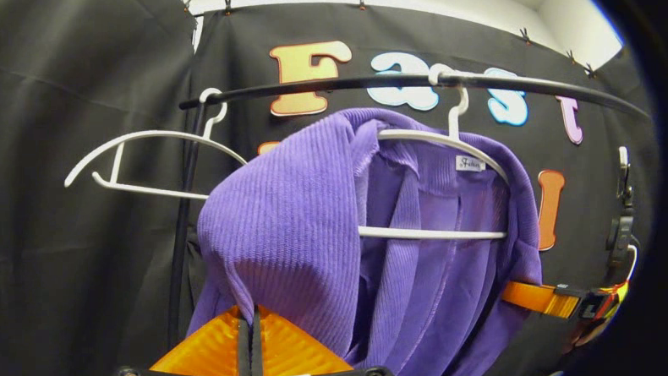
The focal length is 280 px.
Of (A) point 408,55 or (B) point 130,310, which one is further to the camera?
(A) point 408,55

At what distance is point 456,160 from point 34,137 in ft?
1.997

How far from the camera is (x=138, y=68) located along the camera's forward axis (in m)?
0.504

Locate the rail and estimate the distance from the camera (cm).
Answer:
(387, 83), 26.5 cm

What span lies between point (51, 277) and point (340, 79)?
2.033 ft

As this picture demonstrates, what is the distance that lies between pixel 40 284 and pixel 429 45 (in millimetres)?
1284

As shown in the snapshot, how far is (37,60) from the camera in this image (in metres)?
0.192

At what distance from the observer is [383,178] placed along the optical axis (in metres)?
0.216

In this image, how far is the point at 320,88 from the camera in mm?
295

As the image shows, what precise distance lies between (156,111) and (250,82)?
0.333 meters

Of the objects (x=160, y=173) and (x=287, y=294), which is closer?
(x=287, y=294)

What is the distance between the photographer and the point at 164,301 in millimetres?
670

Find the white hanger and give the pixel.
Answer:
[438,138]

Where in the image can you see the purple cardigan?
[294,225]

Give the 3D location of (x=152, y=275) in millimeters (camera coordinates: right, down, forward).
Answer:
(-507, 308, 622)

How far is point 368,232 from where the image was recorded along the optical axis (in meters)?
0.193

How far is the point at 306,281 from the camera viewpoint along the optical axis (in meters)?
0.134

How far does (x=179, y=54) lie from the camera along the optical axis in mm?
706

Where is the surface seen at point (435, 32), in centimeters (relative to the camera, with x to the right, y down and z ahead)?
(42.7, -61.2, 78.9)

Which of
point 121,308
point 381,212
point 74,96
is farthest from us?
point 121,308
